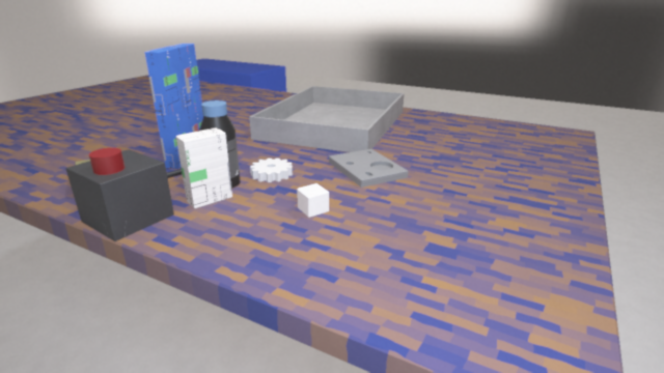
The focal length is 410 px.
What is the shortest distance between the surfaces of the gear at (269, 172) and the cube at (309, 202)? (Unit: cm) 8.3 cm
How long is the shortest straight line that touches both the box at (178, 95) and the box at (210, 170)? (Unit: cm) 11.0 cm
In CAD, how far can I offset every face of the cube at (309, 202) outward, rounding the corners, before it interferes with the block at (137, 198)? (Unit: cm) 14.4 cm
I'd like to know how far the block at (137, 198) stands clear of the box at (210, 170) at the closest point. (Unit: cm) 2.4 cm
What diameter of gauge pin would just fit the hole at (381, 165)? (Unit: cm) 3.3 cm
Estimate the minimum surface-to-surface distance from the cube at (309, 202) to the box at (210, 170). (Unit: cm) 9.0 cm
